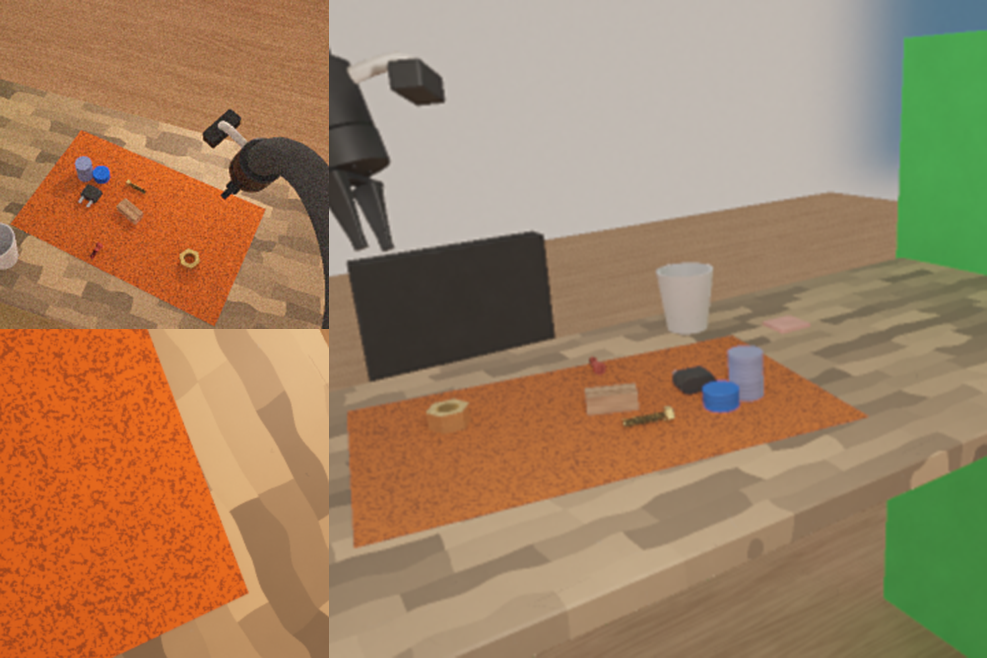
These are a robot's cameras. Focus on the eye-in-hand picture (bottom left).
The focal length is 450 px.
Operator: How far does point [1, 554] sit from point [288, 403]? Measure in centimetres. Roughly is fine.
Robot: 24 cm.
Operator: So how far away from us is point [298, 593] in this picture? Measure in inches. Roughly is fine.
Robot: 14 in.
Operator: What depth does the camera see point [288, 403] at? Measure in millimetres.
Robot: 359 mm.
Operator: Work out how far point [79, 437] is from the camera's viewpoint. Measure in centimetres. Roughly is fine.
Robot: 33 cm.
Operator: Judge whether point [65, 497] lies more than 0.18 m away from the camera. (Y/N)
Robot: Y.
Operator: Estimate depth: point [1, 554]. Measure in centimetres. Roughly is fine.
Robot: 31 cm.
